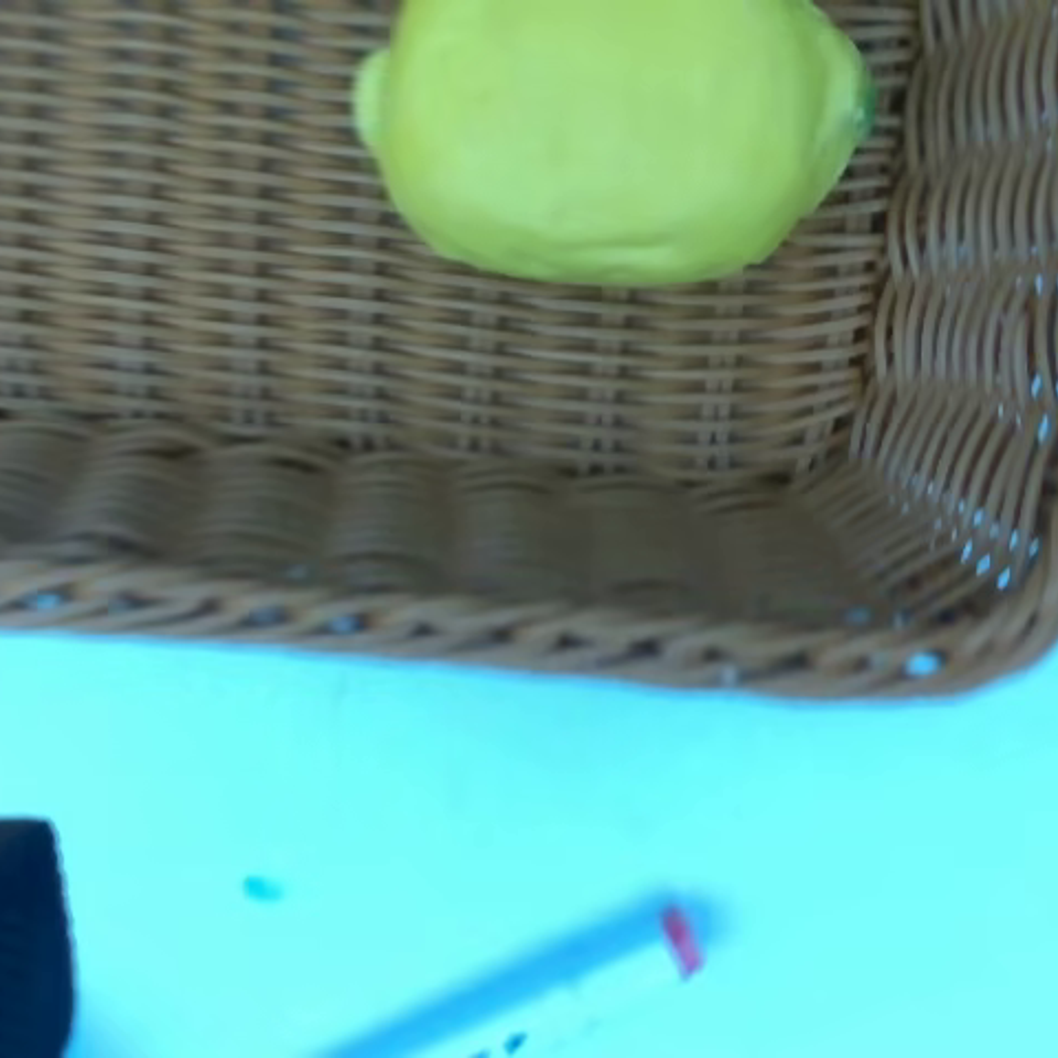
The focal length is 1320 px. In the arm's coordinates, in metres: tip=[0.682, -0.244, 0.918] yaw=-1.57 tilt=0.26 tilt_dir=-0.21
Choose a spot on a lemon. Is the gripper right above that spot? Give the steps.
Lemon: pixel (558, 142)
Spot straight below the gripper: (522, 646)
Offset right in the image ≈ 0.008 m
Offset up in the image ≈ 0.083 m
Image right, in the arm's axes = (cos(yaw), sin(yaw)) = (cos(-1.57), sin(-1.57)) = (0.001, -1.000)
Image up, in the arm's axes = (-sin(yaw), cos(yaw)) = (1.000, 0.001)
Move = offset right · image right + offset up · image up = 0.008 · (0.001, -1.000) + 0.083 · (1.000, 0.001) = (0.083, -0.008) m
Goal = tip + move = (0.682, -0.244) + (0.083, -0.008) = (0.765, -0.252) m
Distance to move = √(0.083² + (-0.008)²) = 0.083 m
Lined up (within 0.02 m)? 0.083 ≥ 0.02, so no
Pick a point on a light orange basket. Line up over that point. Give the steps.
Light orange basket: pixel (157, 384)
Spot straight below the gripper: (522, 646)
Offset right in the image ≈ -0.074 m
Offset up in the image ≈ 0.042 m
Image right, in the arm's axes = (cos(yaw), sin(yaw)) = (cos(-1.57), sin(-1.57)) = (0.001, -1.000)
Image up, in the arm's axes = (-sin(yaw), cos(yaw)) = (1.000, 0.001)
Move = offset right · image right + offset up · image up = -0.074 · (0.001, -1.000) + 0.042 · (1.000, 0.001) = (0.042, 0.074) m
Goal = tip + move = (0.682, -0.244) + (0.042, 0.074) = (0.724, -0.170) m
Distance to move = √(0.042² + 0.074²) = 0.085 m
Lined up to begin with (within 0.02 m)? 0.085 ≥ 0.02, so no
